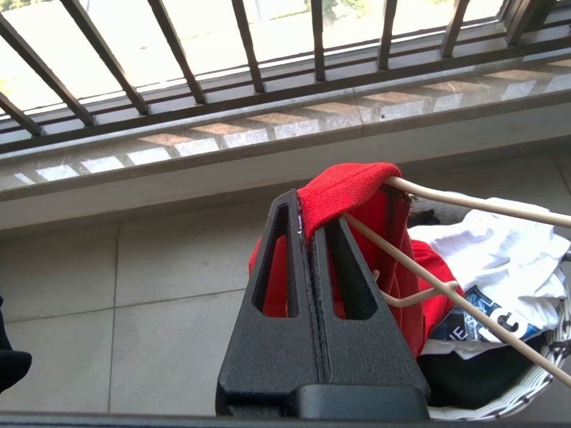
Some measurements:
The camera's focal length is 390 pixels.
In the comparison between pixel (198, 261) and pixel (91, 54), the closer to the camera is pixel (91, 54).
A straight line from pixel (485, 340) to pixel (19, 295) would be 116.0 cm long.
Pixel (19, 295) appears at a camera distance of 105.7 cm.
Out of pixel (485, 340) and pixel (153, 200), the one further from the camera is pixel (153, 200).
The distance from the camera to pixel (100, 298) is 103.0 cm.
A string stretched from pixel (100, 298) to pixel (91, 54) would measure 63.4 cm.
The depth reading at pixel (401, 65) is 80.3 cm.
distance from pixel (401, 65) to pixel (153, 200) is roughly 68.2 cm
